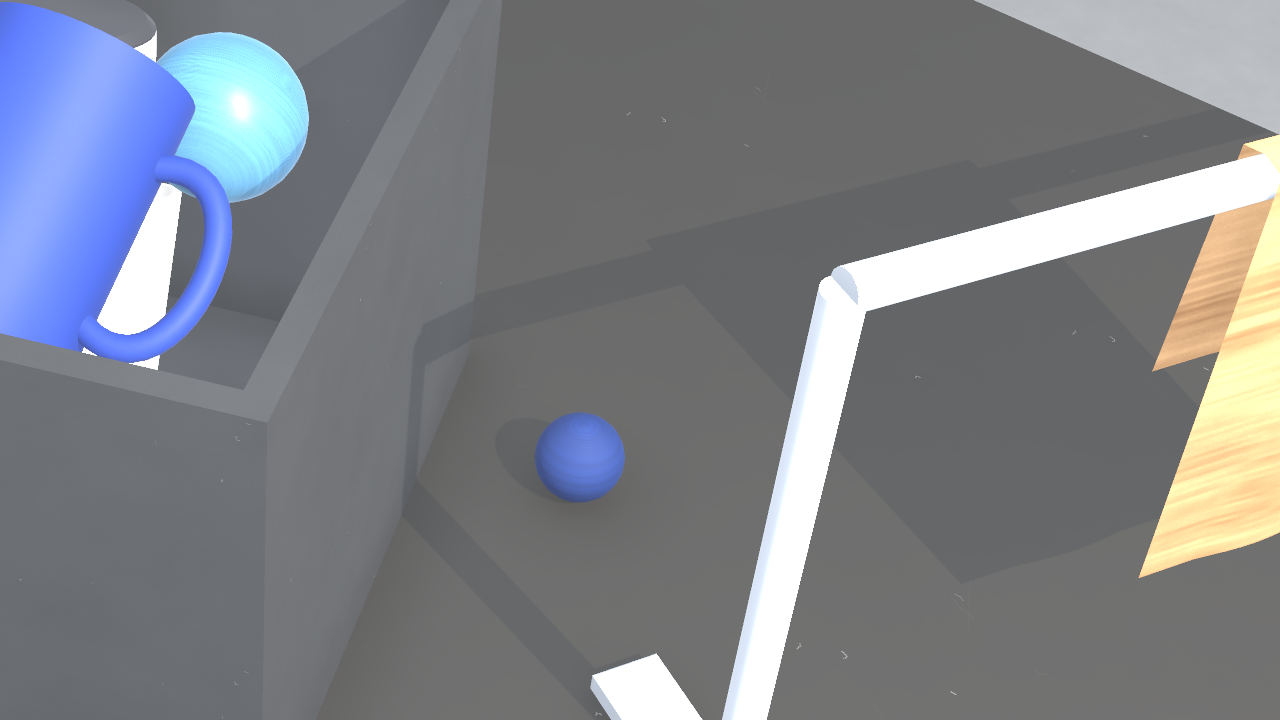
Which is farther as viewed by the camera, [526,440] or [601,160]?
[601,160]

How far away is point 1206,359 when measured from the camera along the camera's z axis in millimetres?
1133

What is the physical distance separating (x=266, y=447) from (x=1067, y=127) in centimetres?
69.2

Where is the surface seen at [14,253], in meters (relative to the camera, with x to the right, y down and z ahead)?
(-0.209, -0.036, 0.751)

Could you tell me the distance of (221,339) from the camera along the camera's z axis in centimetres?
105.0

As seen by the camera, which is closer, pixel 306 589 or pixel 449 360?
pixel 306 589

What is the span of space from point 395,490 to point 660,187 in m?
0.30

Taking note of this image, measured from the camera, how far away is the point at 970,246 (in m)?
0.71

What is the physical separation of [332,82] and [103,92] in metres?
0.21

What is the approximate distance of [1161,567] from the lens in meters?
0.89

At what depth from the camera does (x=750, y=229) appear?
1.17 m

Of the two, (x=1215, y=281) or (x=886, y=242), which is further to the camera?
(x=886, y=242)

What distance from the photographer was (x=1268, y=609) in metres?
1.00

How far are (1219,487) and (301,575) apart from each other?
13.92 inches

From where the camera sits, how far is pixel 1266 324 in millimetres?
816

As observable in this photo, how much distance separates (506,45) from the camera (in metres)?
1.27

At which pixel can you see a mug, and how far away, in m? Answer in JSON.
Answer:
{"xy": [90, 183], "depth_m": 0.767}

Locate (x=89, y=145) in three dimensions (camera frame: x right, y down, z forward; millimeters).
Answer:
(-187, -73, 766)
